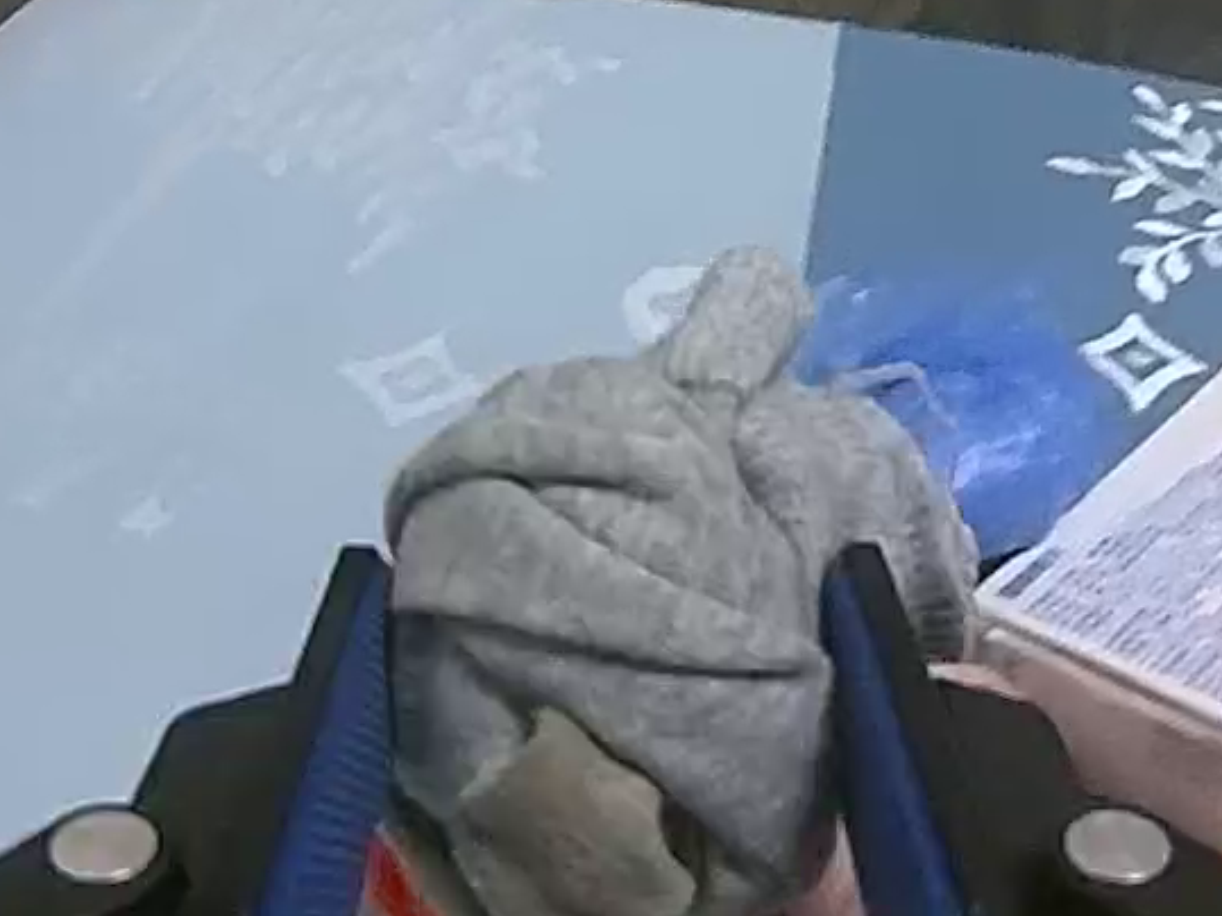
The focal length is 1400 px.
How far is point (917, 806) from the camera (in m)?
0.083
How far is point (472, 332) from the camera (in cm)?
31.4
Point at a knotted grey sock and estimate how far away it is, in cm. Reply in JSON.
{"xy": [626, 604], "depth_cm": 10.3}
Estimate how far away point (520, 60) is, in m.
0.414
